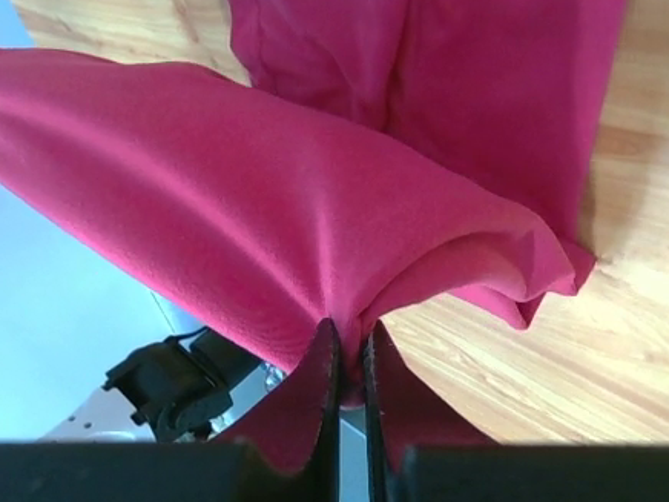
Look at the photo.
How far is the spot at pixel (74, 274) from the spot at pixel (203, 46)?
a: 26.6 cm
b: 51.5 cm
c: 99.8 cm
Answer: b: 51.5 cm
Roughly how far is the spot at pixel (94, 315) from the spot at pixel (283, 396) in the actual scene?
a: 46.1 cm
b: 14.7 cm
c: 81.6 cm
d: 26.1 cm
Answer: c: 81.6 cm
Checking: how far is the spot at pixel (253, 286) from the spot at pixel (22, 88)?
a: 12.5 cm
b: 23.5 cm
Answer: a: 12.5 cm
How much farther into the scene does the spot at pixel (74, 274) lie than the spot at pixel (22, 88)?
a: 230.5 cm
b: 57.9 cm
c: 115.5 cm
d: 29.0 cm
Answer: b: 57.9 cm
